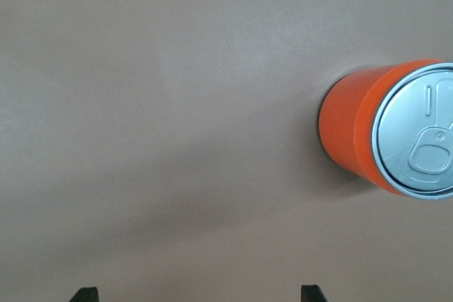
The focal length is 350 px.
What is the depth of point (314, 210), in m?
0.64
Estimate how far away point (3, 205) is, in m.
0.64
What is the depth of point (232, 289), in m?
0.67
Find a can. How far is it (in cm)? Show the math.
Position in the image: (415, 126)
Endpoints: (411, 62), (411, 196)
Span in pixels = 196 - 62 = 134 px
Actual span: about 16.4 cm
Distance = focal length * actual span / span in pixels = 350 * 16.4 / 134 = 42.8 cm
